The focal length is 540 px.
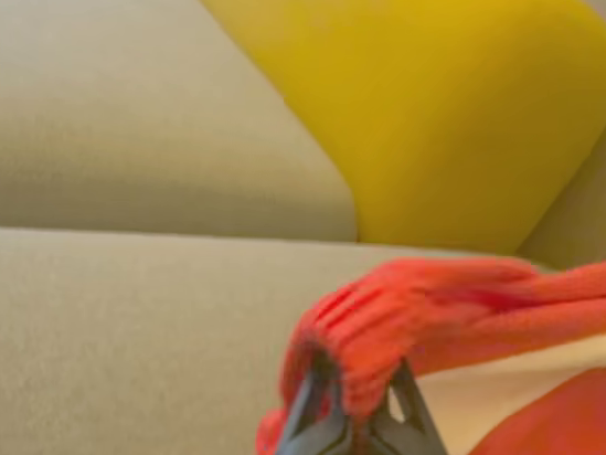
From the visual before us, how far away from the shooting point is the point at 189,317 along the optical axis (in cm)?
38.2

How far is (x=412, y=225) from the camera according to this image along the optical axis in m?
0.781

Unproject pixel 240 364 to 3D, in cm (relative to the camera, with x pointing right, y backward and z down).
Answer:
(-4.2, -35.8, 9.1)

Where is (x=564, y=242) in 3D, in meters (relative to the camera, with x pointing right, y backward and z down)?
(0.424, -0.846, 0.023)

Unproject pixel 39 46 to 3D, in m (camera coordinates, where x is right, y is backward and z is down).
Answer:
(-0.319, -0.695, -0.218)

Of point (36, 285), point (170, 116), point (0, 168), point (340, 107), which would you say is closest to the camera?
point (36, 285)

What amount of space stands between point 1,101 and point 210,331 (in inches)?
14.48

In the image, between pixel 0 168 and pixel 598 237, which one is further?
pixel 598 237

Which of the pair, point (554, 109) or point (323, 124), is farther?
point (323, 124)

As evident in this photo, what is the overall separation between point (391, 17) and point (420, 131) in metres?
0.193

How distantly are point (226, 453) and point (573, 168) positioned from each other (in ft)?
2.234

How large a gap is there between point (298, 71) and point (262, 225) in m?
0.377

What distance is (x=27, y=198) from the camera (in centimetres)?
56.0

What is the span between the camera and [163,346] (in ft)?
1.157

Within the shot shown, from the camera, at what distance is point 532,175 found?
2.482 feet

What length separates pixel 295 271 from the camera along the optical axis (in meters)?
0.473

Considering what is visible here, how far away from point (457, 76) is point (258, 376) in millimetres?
507

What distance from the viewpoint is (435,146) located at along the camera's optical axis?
28.64 inches

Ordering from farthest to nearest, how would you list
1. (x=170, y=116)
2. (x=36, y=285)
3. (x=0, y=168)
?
(x=170, y=116) > (x=0, y=168) > (x=36, y=285)

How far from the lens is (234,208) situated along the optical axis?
68.8 cm

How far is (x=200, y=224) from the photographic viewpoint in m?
0.655

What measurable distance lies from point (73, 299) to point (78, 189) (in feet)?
0.838

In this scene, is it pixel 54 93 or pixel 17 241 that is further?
pixel 54 93
